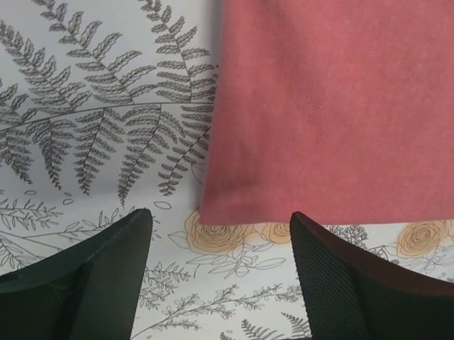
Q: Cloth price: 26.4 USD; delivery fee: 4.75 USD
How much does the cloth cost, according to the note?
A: 26.4 USD
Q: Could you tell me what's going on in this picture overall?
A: A plain reddish-pink piece of fabric lies flat on a white surface patterned with dark fern fronds, leafy sprigs and tan flowers. Two dark gripper fingers reach in from the bottom of the view, spread apart near the lower edge of the fabric.
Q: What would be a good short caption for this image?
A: A gripper hovers over a reddish cloth on a botanical-print surface.
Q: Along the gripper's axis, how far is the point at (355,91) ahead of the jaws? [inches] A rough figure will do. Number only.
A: 2
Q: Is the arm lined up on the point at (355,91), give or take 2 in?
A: no
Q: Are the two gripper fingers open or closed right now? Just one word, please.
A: Open
